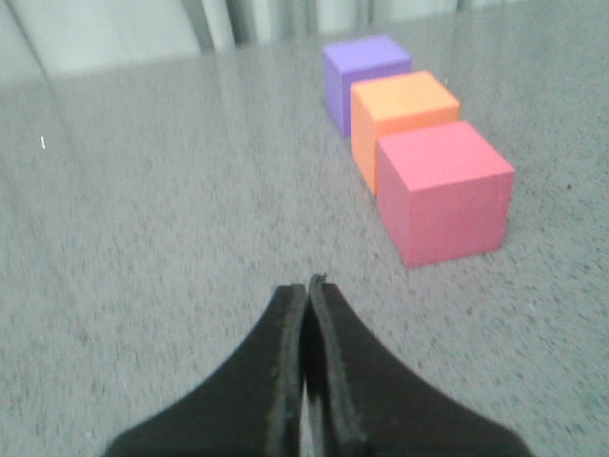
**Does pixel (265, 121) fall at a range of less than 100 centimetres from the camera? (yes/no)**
Yes

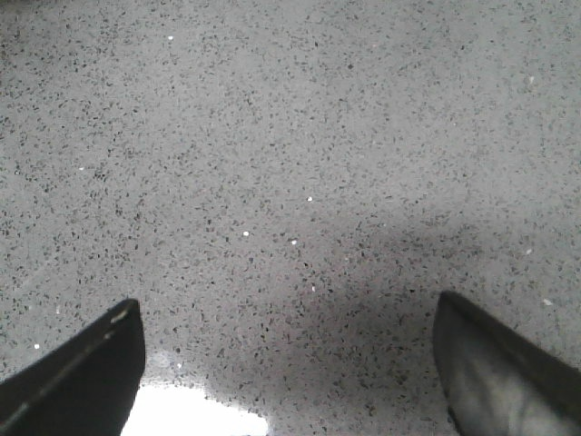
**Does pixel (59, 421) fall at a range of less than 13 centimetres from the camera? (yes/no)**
Yes

